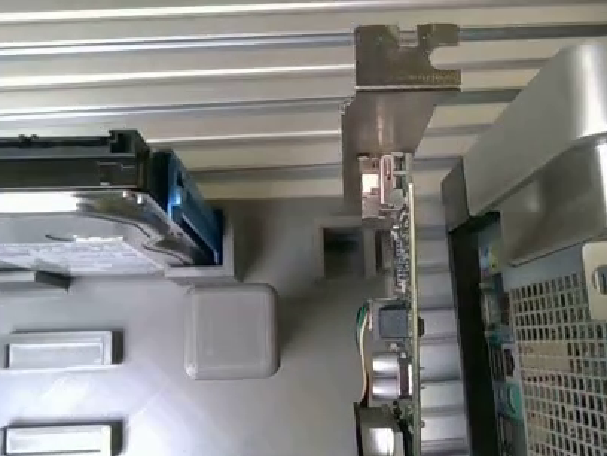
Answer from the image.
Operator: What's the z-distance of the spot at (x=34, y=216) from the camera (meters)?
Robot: The camera is 0.189 m from the spot at (x=34, y=216).
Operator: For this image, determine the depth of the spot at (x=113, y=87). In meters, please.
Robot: It's roughly 0.353 m from the lens.
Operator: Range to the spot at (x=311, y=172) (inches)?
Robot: I'd estimate 13.5 in.
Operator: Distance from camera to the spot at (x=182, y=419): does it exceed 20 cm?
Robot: yep
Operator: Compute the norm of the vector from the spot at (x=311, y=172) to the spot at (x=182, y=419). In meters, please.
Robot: About 0.154 m, straight-line.
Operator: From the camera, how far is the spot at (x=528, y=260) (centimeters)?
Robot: I'd estimate 24.7 cm.
